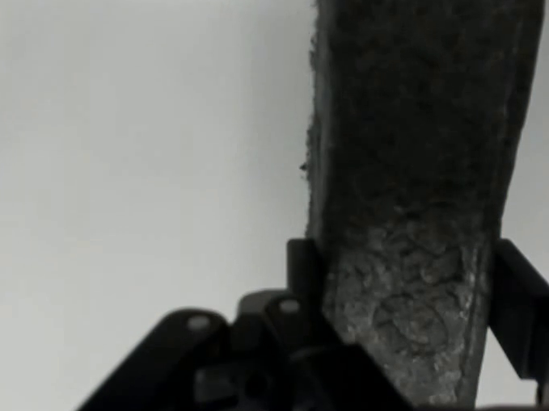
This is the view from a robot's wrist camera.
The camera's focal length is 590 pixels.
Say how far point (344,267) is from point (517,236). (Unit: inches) 5.4 inches
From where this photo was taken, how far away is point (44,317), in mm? 288 millimeters
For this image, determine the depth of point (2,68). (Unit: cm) 33.0 centimeters
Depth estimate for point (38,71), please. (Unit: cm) 32.5 centimeters
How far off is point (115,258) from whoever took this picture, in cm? 28.9 centimeters
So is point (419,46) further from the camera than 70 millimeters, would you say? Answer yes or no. yes
